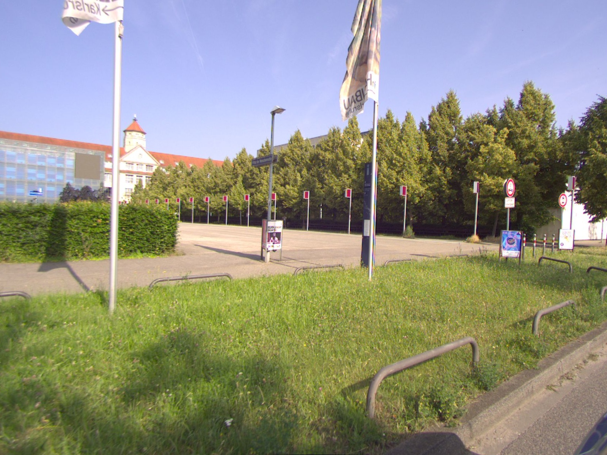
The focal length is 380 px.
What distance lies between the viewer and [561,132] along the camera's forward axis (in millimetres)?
28927

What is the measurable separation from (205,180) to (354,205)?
140 ft

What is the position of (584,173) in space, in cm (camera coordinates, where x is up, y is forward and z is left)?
(309, 2176, -1674)

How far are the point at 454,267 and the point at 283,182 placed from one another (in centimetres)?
4370

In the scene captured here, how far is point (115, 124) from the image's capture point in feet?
16.1

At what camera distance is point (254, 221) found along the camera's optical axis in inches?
2462

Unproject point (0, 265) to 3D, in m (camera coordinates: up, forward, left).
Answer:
(-0.86, 9.16, 7.12)

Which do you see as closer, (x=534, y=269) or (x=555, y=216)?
(x=534, y=269)

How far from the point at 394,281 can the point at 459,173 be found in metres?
27.2

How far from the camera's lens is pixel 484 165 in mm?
26038

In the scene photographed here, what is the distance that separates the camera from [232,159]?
217 feet

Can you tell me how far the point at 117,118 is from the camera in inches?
198

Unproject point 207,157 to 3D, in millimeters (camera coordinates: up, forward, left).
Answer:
(14081, 78864, 19820)

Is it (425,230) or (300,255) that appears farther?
(425,230)

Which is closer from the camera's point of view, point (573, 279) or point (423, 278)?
point (423, 278)

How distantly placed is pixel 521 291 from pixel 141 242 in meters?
10.1

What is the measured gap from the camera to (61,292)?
6.07 m

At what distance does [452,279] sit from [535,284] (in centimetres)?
172

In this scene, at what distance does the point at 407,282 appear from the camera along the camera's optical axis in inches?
300

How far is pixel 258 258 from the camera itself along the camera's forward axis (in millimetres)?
12205

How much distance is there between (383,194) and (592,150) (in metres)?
14.4

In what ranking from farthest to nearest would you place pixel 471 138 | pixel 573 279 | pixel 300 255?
pixel 471 138 → pixel 300 255 → pixel 573 279

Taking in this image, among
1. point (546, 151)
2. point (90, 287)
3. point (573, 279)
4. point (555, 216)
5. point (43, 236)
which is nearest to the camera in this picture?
point (90, 287)
